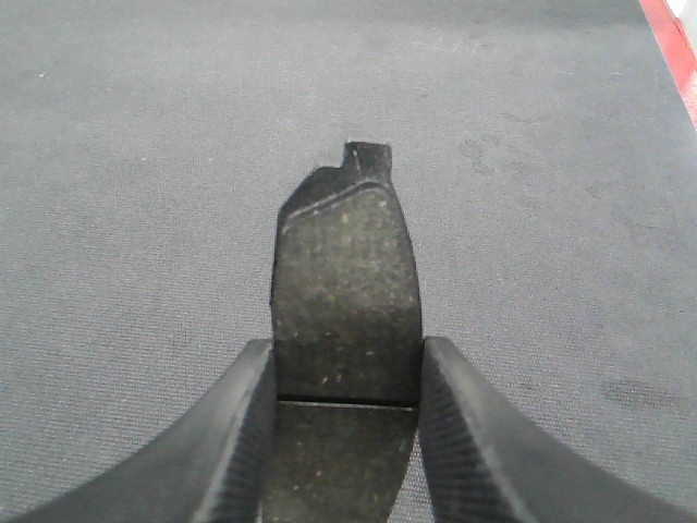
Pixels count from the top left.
Question: How far does the spot at pixel (522, 330) lie from the point of view of this shot, in centimetres? Leave out the unit.
Answer: 34.1

Question: The spot at pixel (44, 97) vs the spot at pixel (97, 498), which is nearer the lens?
Answer: spot at pixel (97, 498)

Question: checking depth order, the spot at pixel (581, 118) or the spot at pixel (347, 20) nearer the camera?
Answer: spot at pixel (581, 118)

Question: Where along the depth axis is the spot at pixel (508, 283), counting from the camera, in centimetres? Leave out the unit.
Answer: 36.4

